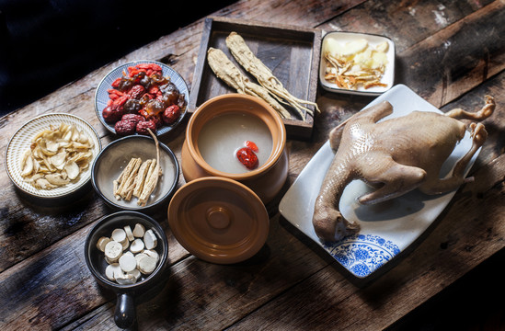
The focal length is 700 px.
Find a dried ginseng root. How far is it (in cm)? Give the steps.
Pixel: (265, 74)
Edges: (226, 38), (313, 115)
Size in pixels = √((313 − 226)² + (115 − 38)²) = 116 px
Physical size ≈ 18.2 cm
Depth = focal length × physical size ÷ size in pixels = 700 × 18.2 ÷ 116 = 109.8 cm
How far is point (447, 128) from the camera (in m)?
0.978
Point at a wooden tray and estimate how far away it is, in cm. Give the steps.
Pixel: (273, 53)
Edges: (200, 50), (316, 74)
Size in pixels = √((316 − 200)² + (74 − 50)²) = 118 px
Physical size ≈ 19.1 cm
Depth = focal length × physical size ÷ size in pixels = 700 × 19.1 ÷ 118 = 113.3 cm
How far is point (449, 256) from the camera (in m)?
1.004
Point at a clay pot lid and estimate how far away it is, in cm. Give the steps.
Pixel: (218, 220)
Edges: (170, 202), (267, 236)
Size in pixels = √((267 − 170)² + (236 − 202)²) = 103 px
Physical size ≈ 13.8 cm
Depth = focal length × physical size ÷ size in pixels = 700 × 13.8 ÷ 103 = 93.8 cm
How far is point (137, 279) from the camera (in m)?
0.958
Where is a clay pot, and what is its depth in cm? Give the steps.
Pixel: (252, 178)
Edges: (190, 118), (287, 173)
Size in pixels = √((287 − 190)² + (173 − 118)²) = 112 px
Physical size ≈ 15.1 cm
Depth = focal length × physical size ÷ size in pixels = 700 × 15.1 ÷ 112 = 94.4 cm
